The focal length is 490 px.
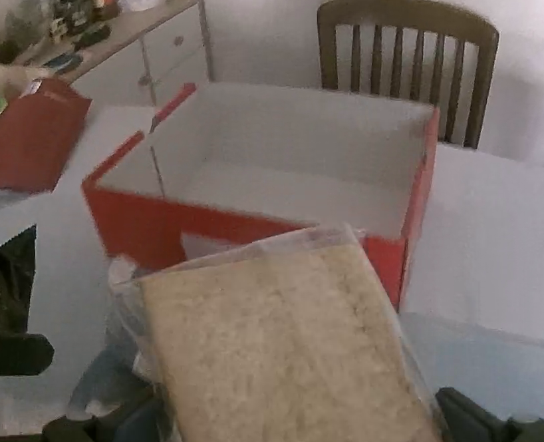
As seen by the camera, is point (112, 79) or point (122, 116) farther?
point (112, 79)

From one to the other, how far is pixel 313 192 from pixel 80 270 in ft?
0.872

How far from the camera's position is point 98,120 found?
29.99 inches

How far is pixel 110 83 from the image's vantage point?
999 mm

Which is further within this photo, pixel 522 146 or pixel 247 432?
pixel 522 146

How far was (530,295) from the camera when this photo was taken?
40.6 centimetres

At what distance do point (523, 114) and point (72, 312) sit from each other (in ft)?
3.900

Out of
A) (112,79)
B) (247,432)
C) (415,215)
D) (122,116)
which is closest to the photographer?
(247,432)

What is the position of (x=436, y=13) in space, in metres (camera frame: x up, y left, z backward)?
(0.506, -0.382, -1.070)

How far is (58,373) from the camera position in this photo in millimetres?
389

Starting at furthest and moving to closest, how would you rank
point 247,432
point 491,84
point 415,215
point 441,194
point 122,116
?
point 491,84, point 122,116, point 441,194, point 415,215, point 247,432

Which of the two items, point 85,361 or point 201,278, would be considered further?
point 85,361

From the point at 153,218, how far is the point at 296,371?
292 mm

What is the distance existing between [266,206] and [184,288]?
38.7 centimetres

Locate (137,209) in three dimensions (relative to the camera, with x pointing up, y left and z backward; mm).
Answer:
(11, 110, -398)

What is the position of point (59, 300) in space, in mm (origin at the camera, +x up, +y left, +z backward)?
(-74, 212, -457)

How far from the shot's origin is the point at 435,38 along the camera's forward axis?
1.137 m

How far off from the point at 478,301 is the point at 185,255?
0.849ft

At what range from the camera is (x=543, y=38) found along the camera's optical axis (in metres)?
1.033

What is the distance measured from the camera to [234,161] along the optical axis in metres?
0.603

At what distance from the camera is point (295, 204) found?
53.4 cm

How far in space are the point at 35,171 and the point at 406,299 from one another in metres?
0.511

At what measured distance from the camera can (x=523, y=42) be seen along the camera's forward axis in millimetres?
1062
